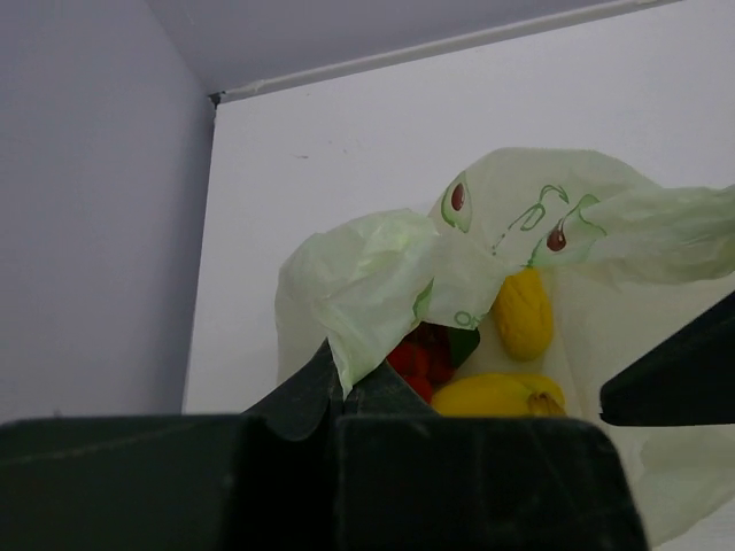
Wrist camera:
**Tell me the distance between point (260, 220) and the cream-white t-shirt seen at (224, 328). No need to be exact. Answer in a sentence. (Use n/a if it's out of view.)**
n/a

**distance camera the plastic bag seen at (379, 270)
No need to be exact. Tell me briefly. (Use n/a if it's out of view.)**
Close to 0.14 m.

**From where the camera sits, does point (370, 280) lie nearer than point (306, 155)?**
Yes.

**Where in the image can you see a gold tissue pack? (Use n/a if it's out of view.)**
n/a

